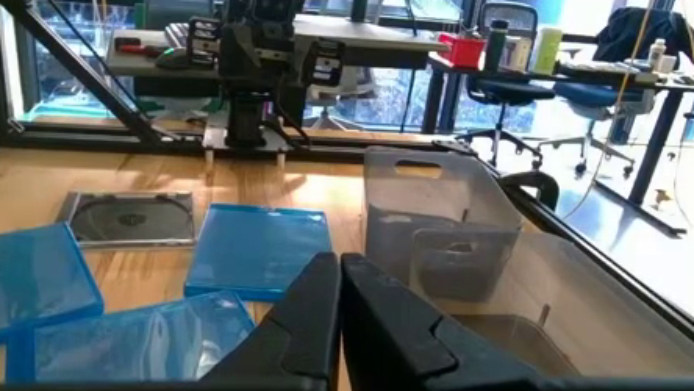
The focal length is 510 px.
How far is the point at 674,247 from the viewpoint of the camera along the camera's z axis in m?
2.791

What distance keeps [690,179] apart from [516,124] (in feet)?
4.062

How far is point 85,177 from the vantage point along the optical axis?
2.039ft

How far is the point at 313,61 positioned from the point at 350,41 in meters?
0.578

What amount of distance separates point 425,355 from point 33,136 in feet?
2.561

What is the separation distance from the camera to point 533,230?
64.6 centimetres

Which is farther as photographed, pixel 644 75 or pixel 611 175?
pixel 611 175

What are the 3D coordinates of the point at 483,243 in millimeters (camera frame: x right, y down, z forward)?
(116, 41, 451)

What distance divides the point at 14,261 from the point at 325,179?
0.419 m

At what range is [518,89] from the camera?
10.392 feet

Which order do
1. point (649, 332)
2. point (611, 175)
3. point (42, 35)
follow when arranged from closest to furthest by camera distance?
point (649, 332) < point (42, 35) < point (611, 175)

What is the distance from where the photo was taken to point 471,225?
0.458 metres

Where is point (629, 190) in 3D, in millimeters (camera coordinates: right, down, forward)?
(1799, -38, 3448)

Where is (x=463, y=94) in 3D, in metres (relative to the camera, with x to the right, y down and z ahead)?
(0.788, -0.696, 3.571)

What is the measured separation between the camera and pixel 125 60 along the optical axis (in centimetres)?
102.0

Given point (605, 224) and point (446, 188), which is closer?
point (446, 188)

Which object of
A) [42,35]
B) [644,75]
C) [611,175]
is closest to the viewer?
[42,35]

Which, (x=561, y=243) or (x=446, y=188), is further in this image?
(x=446, y=188)

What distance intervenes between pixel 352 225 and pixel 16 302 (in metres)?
0.352

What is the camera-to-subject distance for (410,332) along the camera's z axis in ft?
0.230

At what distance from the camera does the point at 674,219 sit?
10.236 ft

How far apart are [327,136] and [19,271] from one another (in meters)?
0.552

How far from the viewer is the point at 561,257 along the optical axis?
44.2 centimetres
